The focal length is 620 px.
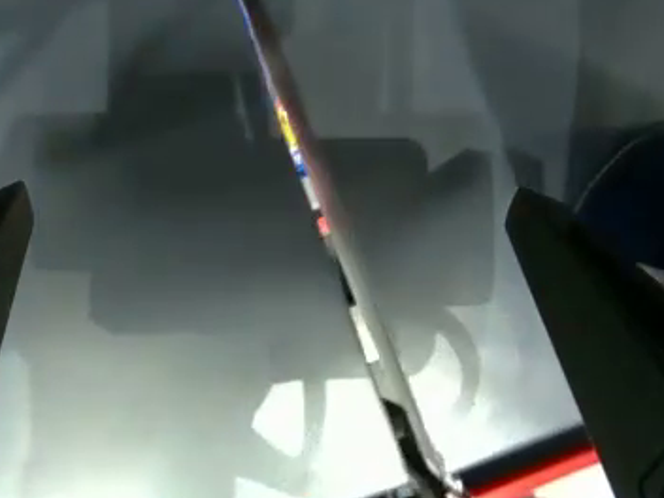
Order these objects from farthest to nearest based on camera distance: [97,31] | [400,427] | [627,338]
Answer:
[400,427] → [97,31] → [627,338]

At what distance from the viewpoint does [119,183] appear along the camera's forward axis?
0.137m

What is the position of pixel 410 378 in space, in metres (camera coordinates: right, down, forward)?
(0.019, 0.032, 0.161)

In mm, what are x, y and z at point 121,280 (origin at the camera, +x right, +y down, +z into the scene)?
(-49, 7, 140)

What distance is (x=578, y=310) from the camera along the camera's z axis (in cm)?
11.3

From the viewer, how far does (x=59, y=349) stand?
0.457 feet

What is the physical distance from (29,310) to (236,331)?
0.162 ft

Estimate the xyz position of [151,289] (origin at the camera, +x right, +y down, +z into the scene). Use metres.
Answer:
(-0.042, 0.010, 0.142)

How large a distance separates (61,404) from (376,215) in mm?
88

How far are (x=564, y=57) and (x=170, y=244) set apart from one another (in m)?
0.099

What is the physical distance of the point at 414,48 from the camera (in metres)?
0.144

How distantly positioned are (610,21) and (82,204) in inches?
4.94

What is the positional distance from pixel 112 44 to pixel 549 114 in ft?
0.331

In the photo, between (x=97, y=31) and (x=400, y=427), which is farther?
(x=400, y=427)

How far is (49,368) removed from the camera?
0.459ft

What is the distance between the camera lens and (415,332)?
0.158 meters

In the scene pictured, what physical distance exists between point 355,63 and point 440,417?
91 mm

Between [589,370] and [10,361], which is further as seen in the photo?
[10,361]

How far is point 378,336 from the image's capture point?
15.6cm

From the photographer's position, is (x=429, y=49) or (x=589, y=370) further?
(x=429, y=49)

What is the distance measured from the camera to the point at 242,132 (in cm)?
14.1

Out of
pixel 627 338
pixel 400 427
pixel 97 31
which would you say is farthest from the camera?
pixel 400 427

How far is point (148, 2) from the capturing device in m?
0.132
